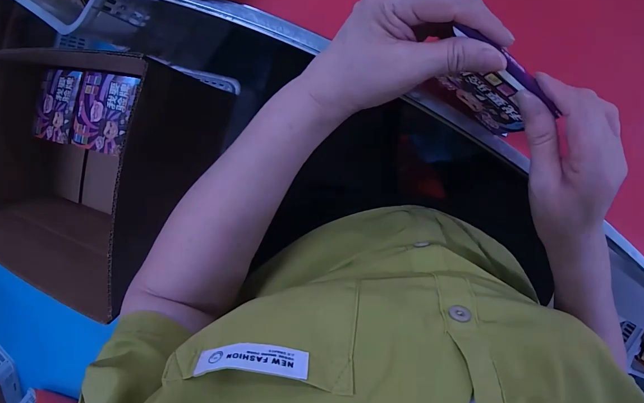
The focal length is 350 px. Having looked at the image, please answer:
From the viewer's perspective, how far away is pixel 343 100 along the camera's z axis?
195 millimetres

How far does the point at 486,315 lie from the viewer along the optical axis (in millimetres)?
167

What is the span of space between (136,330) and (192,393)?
94 mm

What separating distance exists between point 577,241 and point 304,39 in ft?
0.82

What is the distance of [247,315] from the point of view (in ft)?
0.54

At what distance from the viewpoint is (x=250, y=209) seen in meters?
0.23

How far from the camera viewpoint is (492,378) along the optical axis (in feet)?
0.45

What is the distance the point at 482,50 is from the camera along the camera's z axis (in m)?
0.16

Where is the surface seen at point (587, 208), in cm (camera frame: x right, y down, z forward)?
(14.7, -0.1, 15.3)

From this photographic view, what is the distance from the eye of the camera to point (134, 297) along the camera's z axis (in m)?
0.23

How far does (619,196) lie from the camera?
296 mm

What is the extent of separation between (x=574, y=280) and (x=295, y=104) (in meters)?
0.22

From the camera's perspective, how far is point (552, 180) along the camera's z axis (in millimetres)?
168

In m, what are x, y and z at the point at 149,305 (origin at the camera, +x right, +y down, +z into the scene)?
(-0.129, 0.069, 0.221)

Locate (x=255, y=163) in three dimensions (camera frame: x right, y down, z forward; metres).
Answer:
(-0.043, -0.025, 0.218)
